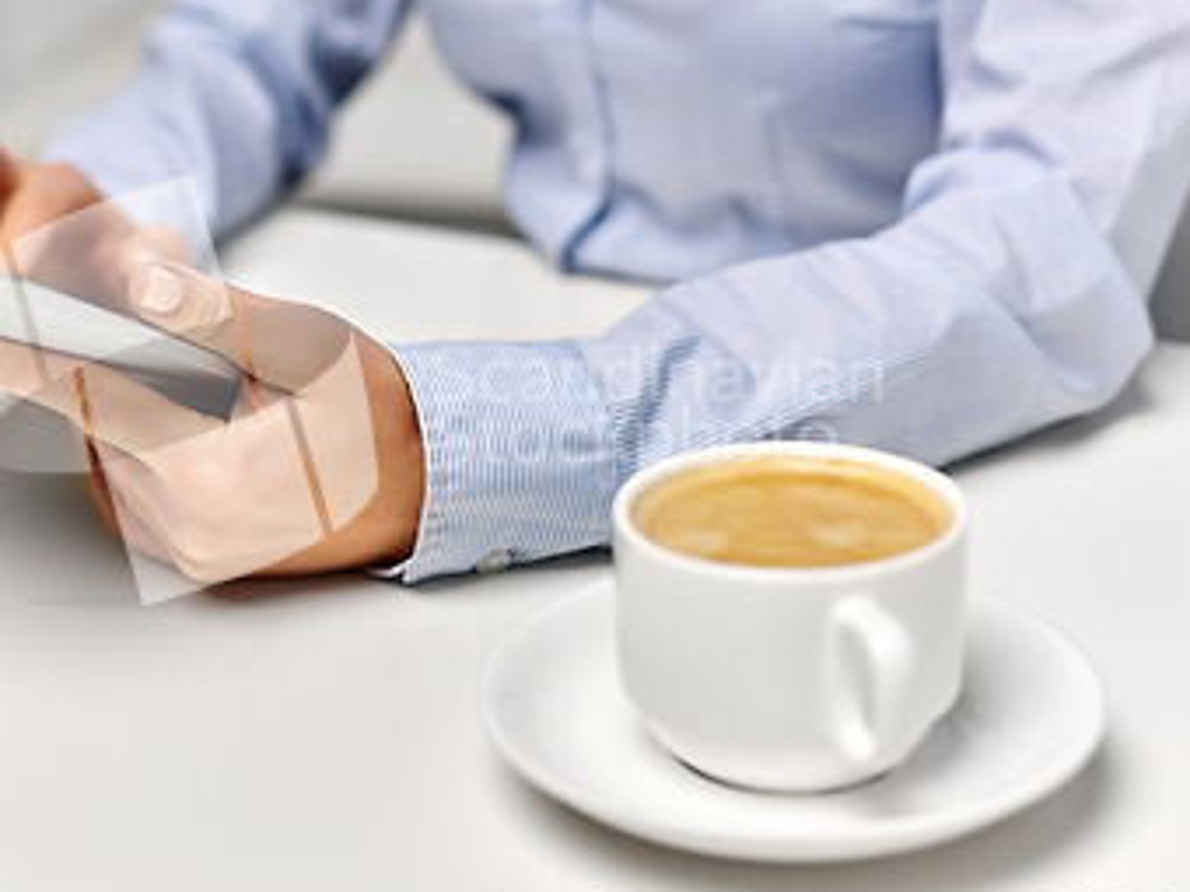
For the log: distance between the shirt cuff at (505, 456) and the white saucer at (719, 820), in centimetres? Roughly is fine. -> 18 centimetres
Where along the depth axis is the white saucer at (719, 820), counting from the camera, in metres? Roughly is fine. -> 0.61 metres
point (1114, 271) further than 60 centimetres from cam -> yes
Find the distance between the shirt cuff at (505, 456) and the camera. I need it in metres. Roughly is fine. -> 0.76 metres
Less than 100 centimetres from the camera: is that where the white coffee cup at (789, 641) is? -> yes
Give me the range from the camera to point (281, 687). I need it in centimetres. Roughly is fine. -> 69 centimetres
